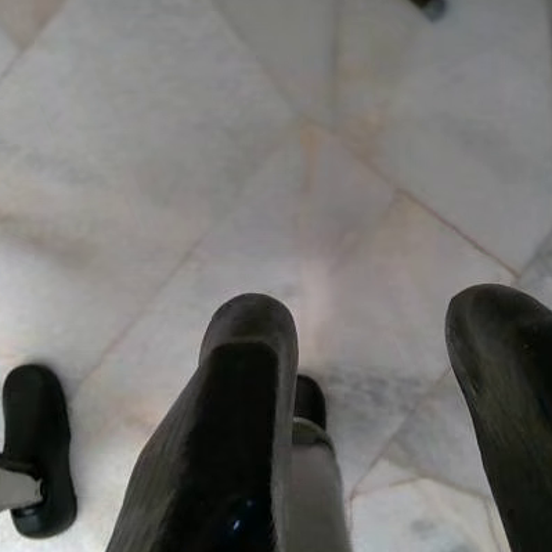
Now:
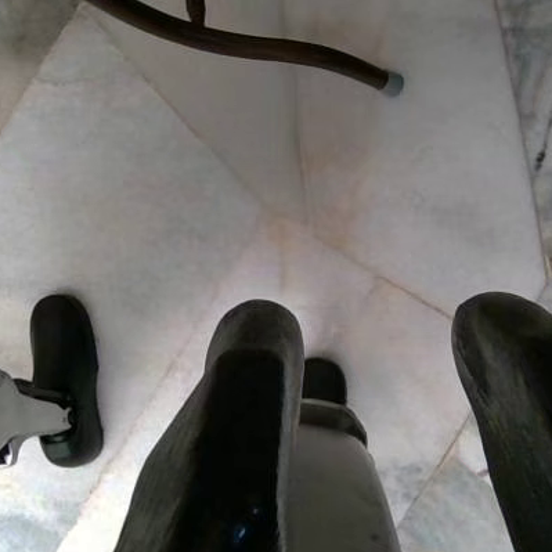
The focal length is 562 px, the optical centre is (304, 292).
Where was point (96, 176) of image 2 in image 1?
[138, 66]
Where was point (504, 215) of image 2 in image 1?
[529, 145]
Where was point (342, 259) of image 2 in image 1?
[366, 170]
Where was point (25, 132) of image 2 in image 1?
[75, 18]
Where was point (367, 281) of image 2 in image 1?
[388, 194]
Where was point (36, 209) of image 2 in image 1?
[76, 92]
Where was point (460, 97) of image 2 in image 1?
[497, 28]
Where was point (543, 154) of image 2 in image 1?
out of view
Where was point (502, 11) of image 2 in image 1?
out of view
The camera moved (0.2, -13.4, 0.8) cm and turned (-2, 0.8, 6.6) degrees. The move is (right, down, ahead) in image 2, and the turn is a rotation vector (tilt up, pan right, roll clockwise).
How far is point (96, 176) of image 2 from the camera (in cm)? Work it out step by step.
Match in image 1: (138, 66)
Lens distortion: small
Without the rotation = (138, 66) rotated by (2, -0.8, -6.6) degrees = (100, 63)
Parallax in y = 63 - 176 = -113 px
Pixels from centre = 63 - 292 = -229 px
Depth = (focal length · move down - pixels from centre · move ahead) / parallax = (562 · (-13.4) - (-229) · 0.8) / (-113) = (-7530.8 - (-183.2)) / (-113) = -7347.6 / (-113) = 65.0 cm
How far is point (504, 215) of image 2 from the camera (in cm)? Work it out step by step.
Match in image 1: (529, 145)
Lens distortion: small
Without the rotation = (529, 145) rotated by (2, -0.8, -6.6) degrees = (503, 100)
Parallax in y = 100 - 215 = -115 px
Pixels from centre = 100 - 292 = -192 px
Depth = (focal length · move down - pixels from centre · move ahead) / parallax = (562 · (-13.4) - (-192) · 0.8) / (-115) = (-7530.8 - (-153.6)) / (-115) = -7377.2 / (-115) = 64.1 cm
